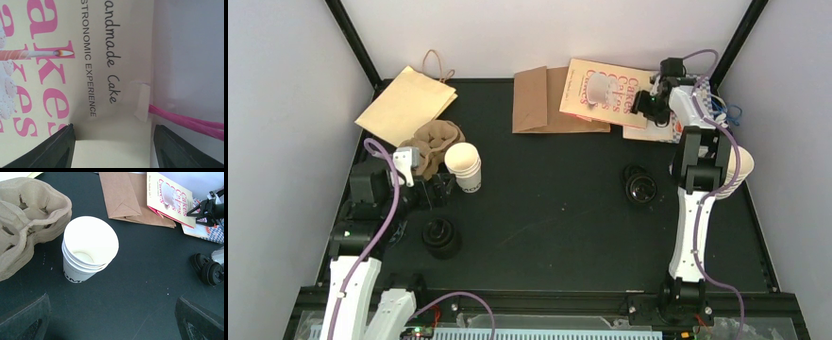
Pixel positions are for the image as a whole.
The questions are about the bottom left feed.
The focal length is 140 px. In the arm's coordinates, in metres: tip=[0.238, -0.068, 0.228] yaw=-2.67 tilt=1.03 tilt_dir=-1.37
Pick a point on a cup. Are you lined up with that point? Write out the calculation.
Cup: at (89, 249)
Going straight down, the gripper lands at: (68, 324)
Offset right in the image ≈ 0.012 m
Offset up in the image ≈ 0.145 m
Image right, in the arm's axes = (cos(yaw), sin(yaw)) = (cos(-2.67), sin(-2.67)) = (-0.891, -0.454)
Image up, in the arm's axes = (-sin(yaw), cos(yaw)) = (0.454, -0.891)
Move = offset right · image right + offset up · image up = 0.012 · (-0.891, -0.454) + 0.145 · (0.454, -0.891) = (0.055, -0.135) m
Goal = tip + move = (0.238, -0.068) + (0.055, -0.135) = (0.293, -0.203) m
Distance to move = √(0.055² + (-0.135)²) = 0.146 m
Lined up (within 0.02 m)? 0.146 ≥ 0.02, so no
